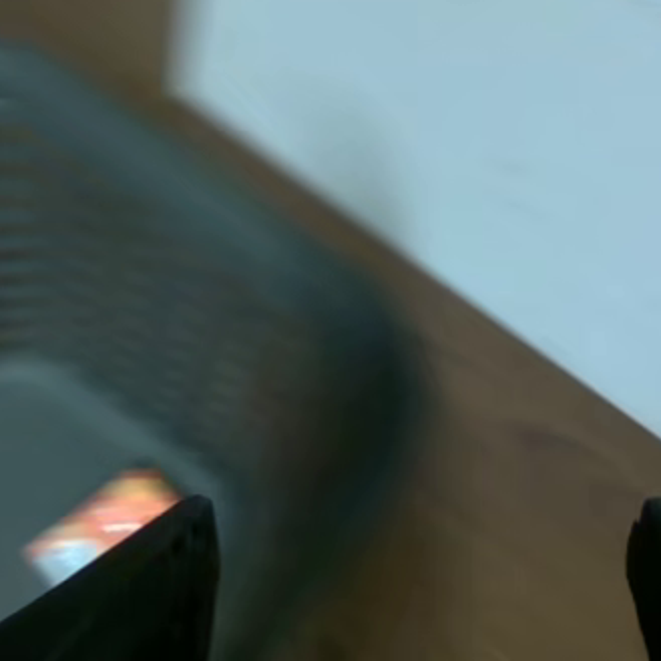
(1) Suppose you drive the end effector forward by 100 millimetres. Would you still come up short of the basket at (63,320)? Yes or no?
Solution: yes
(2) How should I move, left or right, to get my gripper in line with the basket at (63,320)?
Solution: left
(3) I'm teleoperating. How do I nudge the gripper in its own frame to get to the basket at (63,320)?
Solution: left 245 millimetres, down 136 millimetres, forward 320 millimetres
